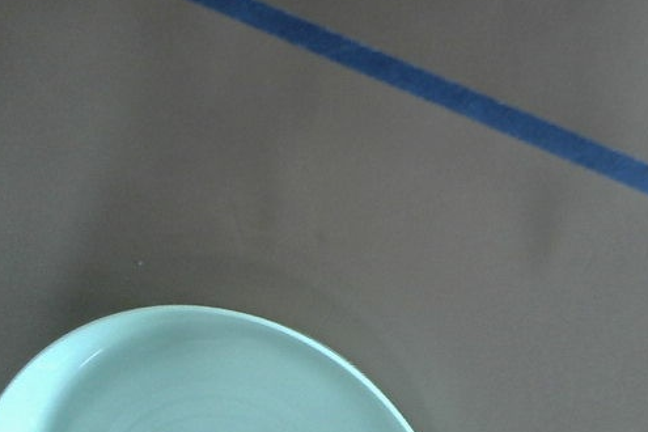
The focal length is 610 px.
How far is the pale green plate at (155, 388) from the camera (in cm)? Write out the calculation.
True size: about 13.6 cm
Edges: (7, 389), (377, 389)
Apparent size = 377 - 7 = 370 px
Depth = focal length * true size / apparent size = 610 * 13.6 / 370 = 22.4 cm
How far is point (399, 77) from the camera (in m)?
0.217
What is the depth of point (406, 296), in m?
0.223
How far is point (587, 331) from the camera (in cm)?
21.6
